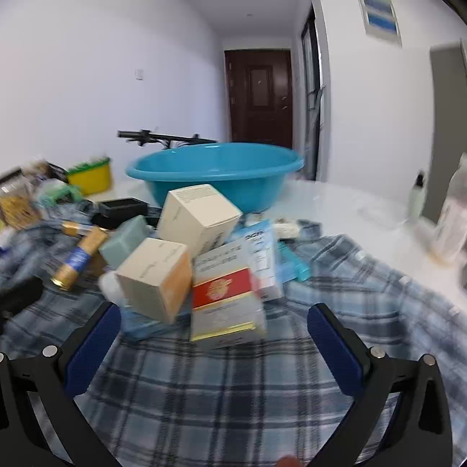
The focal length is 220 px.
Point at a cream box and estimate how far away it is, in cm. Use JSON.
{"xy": [156, 278], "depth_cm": 15.3}
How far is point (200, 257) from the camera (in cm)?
21.1
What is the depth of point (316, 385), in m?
0.13
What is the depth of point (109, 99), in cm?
94.6
